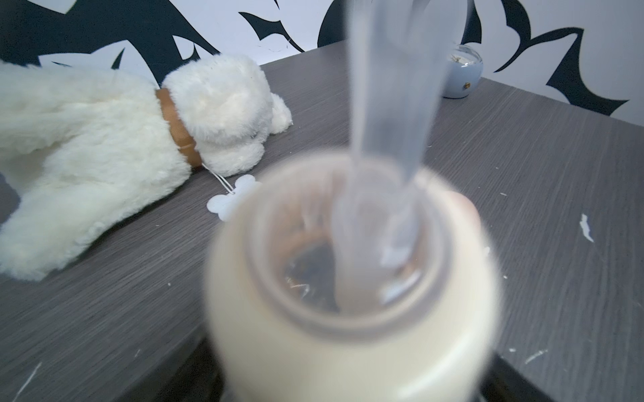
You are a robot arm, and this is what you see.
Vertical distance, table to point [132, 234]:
0.0 centimetres
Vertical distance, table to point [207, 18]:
7.3 centimetres
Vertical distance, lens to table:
17.6 centimetres
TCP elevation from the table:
7.2 centimetres
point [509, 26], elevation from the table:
7.7 centimetres
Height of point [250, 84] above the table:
9.1 centimetres
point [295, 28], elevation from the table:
3.4 centimetres
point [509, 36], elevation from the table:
6.2 centimetres
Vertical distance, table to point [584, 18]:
10.7 centimetres
